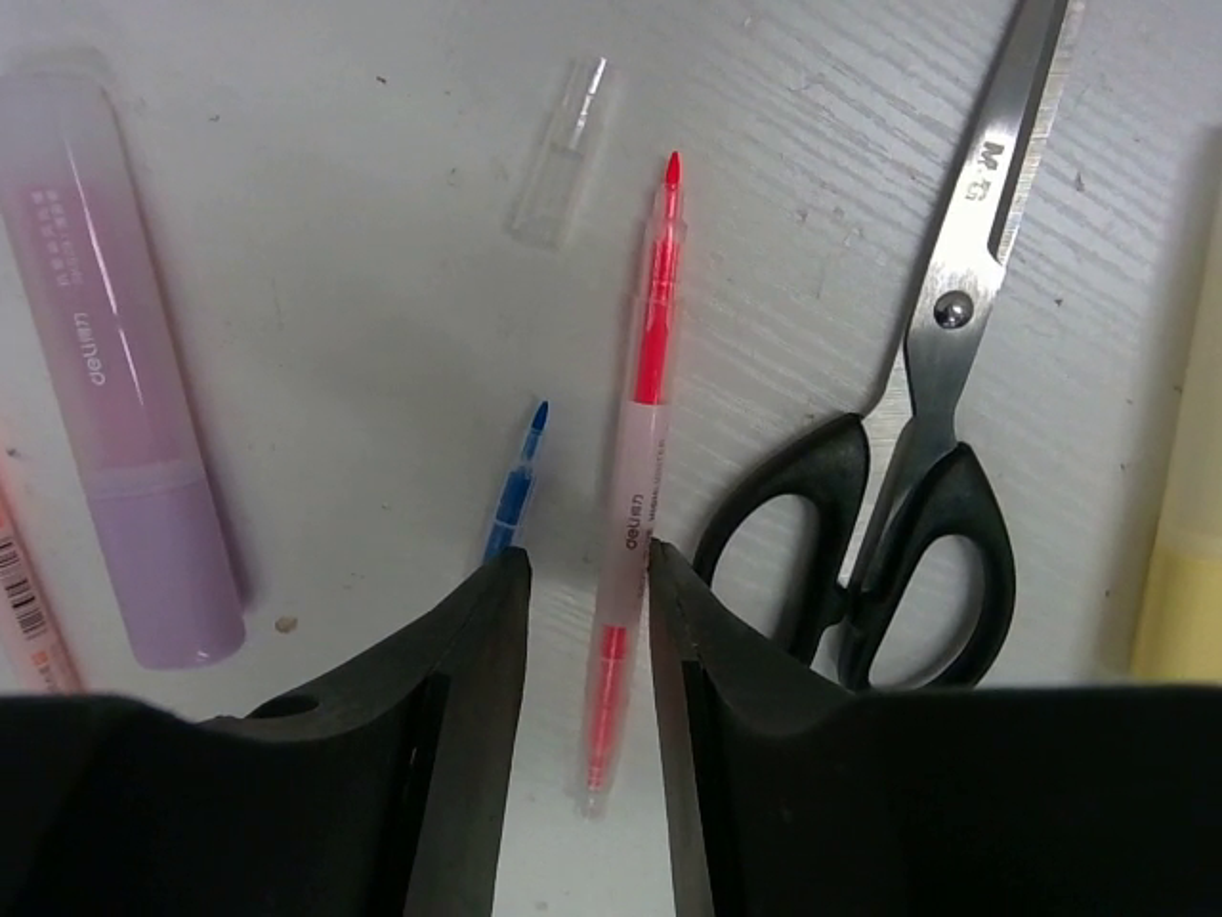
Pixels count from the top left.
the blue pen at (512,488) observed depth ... 15.8 cm.
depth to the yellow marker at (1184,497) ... 14.1 cm.
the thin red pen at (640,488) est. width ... 1.0 cm.
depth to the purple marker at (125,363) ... 14.6 cm.
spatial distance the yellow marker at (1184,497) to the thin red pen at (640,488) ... 10.4 cm.
